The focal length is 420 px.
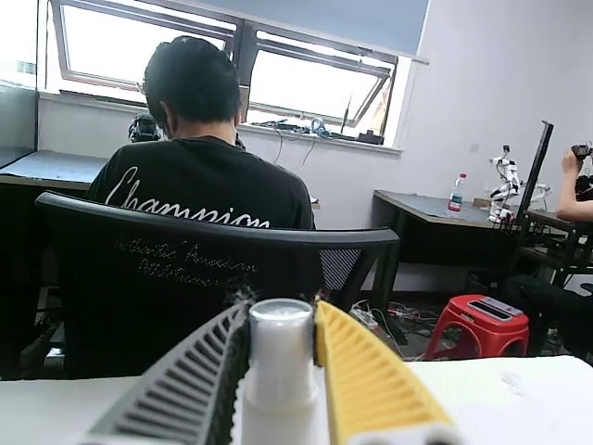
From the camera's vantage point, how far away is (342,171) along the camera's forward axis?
260.5 cm

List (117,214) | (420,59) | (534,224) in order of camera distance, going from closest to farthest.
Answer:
(117,214), (534,224), (420,59)

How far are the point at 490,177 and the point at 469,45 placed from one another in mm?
878

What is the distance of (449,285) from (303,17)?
2.041 m

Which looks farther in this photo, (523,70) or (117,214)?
(523,70)

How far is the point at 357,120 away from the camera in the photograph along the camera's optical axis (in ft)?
8.783

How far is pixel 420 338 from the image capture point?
2.486 meters

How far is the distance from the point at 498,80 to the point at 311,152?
1330mm

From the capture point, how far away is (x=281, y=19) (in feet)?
7.574

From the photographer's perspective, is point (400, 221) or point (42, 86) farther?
point (400, 221)

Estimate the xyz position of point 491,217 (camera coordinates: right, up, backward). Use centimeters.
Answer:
(102.9, 3.5, -221.4)

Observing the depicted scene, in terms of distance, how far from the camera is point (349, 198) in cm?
268.0

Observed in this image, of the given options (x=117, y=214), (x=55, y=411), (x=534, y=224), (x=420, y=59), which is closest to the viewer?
(x=55, y=411)

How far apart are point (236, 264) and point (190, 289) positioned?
0.273 ft

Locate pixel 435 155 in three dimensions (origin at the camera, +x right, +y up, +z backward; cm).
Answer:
(91.9, 45.3, -276.0)

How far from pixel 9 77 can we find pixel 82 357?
162.7 cm

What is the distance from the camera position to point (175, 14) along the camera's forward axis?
2.294m

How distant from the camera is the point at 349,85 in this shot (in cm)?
260.5

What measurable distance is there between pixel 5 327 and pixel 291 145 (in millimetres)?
1642

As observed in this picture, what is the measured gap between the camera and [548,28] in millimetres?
2684

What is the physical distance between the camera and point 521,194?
237.4 cm

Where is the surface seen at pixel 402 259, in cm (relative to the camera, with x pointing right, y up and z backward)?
(70.4, -23.2, -277.2)
